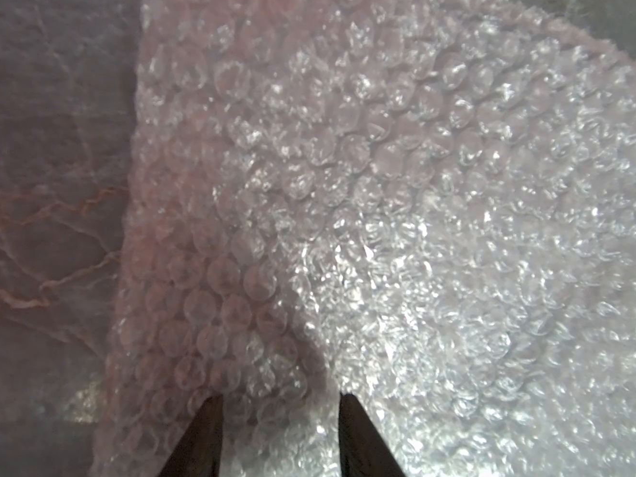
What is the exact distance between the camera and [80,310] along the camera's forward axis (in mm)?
82

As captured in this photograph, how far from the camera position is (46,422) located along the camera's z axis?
0.270 feet

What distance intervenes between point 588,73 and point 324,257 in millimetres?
115

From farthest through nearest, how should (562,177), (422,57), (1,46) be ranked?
(562,177)
(422,57)
(1,46)

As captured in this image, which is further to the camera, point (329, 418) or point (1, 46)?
point (329, 418)

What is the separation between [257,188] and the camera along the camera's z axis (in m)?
0.094

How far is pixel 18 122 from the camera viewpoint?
0.073 metres

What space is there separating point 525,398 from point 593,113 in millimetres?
101

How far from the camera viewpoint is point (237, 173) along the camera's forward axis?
9.1cm

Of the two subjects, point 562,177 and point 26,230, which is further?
point 562,177

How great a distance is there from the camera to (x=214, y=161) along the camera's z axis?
3.51 inches

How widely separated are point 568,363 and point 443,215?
0.078 meters

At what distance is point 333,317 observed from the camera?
0.346ft

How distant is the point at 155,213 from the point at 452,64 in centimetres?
10.3

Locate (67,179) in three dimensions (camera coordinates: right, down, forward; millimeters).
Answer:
(-67, -15, 78)

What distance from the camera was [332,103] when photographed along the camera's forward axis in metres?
0.098

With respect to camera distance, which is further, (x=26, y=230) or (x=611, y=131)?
(x=611, y=131)

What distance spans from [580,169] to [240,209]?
125mm

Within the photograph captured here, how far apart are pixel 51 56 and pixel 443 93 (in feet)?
0.374

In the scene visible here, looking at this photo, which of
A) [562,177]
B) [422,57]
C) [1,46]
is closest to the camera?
[1,46]

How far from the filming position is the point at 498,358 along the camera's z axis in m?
0.127

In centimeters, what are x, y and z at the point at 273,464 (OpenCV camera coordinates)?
(-1.5, 6.7, 10.4)

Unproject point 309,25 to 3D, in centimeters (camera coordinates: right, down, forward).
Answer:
(-0.3, -5.9, 9.4)
